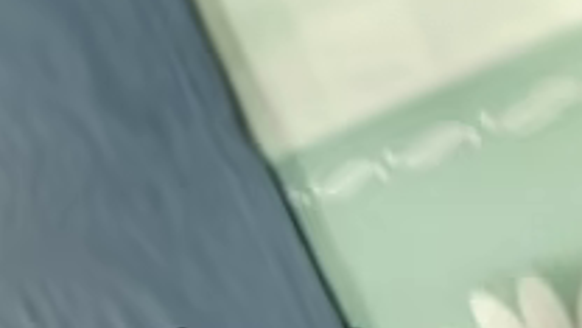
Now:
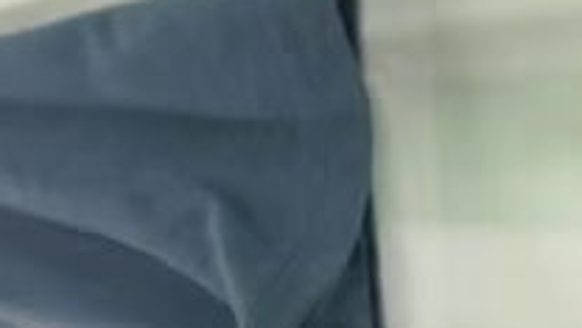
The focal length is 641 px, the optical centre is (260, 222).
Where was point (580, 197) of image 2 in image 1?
out of view
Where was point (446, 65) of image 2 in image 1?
out of view
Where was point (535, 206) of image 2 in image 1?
out of view
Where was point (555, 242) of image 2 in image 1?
out of view
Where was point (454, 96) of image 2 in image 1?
out of view
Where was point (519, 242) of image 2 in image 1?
out of view
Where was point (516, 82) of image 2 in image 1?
out of view
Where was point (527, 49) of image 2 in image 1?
out of view
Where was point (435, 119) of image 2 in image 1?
out of view
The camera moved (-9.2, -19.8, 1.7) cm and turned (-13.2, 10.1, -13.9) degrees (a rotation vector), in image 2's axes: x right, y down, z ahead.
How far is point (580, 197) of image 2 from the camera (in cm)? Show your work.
Match in image 1: out of view, so can't triangulate
Depth by eye ≈ 16.8 cm
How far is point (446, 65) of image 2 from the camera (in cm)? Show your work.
Match in image 1: out of view, so can't triangulate
Depth by eye ≈ 17.2 cm
